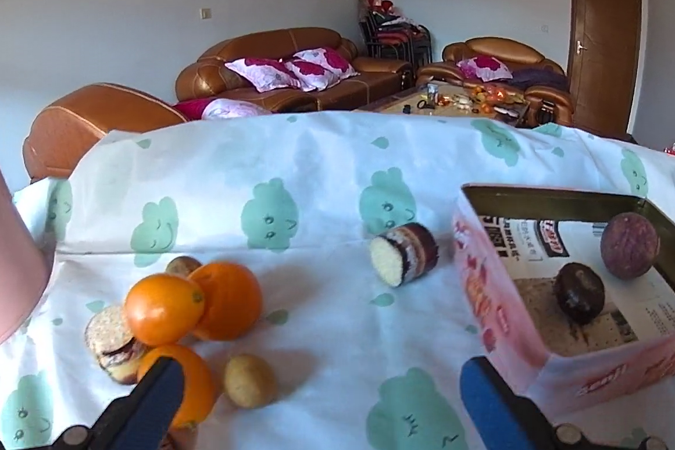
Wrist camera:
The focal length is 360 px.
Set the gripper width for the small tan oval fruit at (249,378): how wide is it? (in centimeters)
Measured across, the small tan oval fruit at (249,378) comes to 2.4 centimeters.

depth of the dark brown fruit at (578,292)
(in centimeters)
The dark brown fruit at (578,292) sits 16.8 centimeters from the camera.

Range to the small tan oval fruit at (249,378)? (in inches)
In camera coordinates, the small tan oval fruit at (249,378) has a depth of 5.8 inches.

